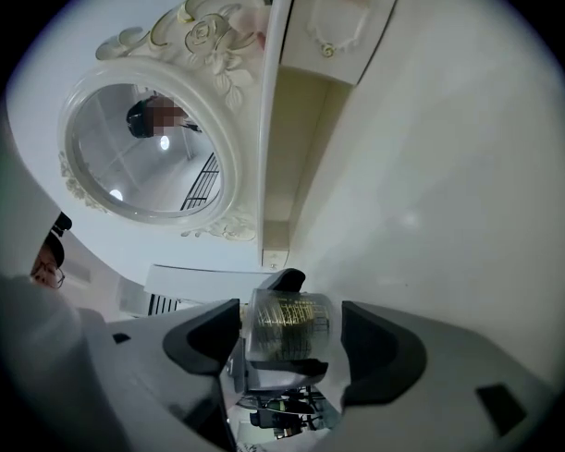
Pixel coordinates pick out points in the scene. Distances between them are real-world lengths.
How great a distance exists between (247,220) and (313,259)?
0.29m

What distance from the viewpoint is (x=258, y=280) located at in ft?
3.65

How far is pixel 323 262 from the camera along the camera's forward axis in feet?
0.60

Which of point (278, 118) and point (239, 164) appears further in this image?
point (239, 164)

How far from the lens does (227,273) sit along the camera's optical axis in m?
1.10

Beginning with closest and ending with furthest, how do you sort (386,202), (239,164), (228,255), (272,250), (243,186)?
(386,202), (239,164), (243,186), (272,250), (228,255)

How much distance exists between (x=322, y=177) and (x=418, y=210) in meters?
0.15

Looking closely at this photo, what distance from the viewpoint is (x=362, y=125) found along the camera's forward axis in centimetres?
10.0

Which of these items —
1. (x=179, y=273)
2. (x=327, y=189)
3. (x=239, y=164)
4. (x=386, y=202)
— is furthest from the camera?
(x=179, y=273)

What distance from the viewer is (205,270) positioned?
1.08 m

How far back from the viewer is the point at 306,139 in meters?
0.23

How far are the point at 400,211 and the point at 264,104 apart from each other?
0.14 m

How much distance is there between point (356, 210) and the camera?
0.12m

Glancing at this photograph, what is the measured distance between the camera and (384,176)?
0.08m

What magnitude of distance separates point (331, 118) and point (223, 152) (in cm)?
20.0

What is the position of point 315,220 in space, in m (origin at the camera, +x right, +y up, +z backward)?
(0.052, 0.009, -0.213)

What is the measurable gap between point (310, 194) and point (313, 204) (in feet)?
0.09

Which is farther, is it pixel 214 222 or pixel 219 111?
pixel 214 222

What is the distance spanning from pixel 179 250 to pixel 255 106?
83.1cm

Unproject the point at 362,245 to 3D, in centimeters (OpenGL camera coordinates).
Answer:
(6.7, -1.6, -10.6)

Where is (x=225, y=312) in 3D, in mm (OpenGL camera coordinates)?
(-32, -48, -67)

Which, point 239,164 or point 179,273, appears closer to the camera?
point 239,164

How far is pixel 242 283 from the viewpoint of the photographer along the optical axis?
42.46 inches
